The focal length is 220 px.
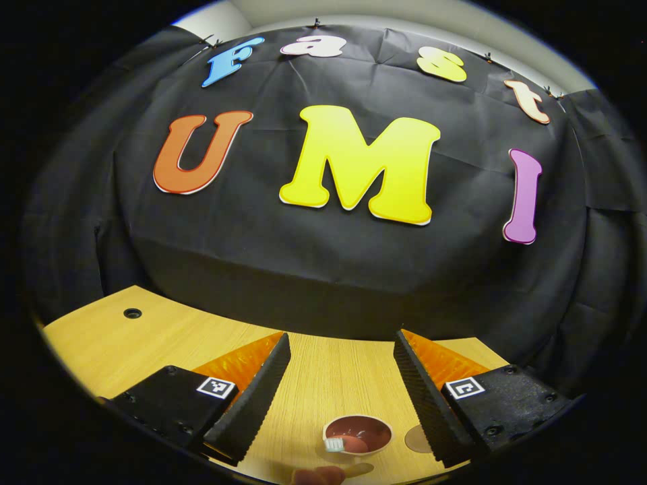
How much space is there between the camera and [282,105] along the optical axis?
1.598 feet

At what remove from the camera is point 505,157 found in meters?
0.443

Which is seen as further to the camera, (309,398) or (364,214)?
(364,214)

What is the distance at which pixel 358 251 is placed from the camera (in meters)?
0.513

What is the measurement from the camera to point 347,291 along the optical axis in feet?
1.693

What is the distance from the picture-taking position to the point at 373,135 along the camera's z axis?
482mm

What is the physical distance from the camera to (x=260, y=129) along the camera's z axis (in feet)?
1.614

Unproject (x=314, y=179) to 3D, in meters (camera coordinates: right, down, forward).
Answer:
(-0.024, -0.170, 0.496)

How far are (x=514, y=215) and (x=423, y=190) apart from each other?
0.999 feet

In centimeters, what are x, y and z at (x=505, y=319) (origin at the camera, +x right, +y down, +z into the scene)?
(63.8, 31.6, 51.5)

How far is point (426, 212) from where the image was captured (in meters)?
0.497

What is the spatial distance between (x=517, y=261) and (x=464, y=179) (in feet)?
1.199

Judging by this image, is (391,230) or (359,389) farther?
(391,230)

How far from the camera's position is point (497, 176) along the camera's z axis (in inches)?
17.92

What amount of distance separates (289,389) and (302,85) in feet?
2.758

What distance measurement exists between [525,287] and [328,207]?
2.480ft

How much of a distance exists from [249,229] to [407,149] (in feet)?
1.505

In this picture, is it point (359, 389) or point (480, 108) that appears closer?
point (359, 389)

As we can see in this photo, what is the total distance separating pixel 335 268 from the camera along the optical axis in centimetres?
51.2

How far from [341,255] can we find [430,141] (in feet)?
1.413

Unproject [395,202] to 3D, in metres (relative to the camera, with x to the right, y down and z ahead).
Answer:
(0.175, -0.112, 0.496)
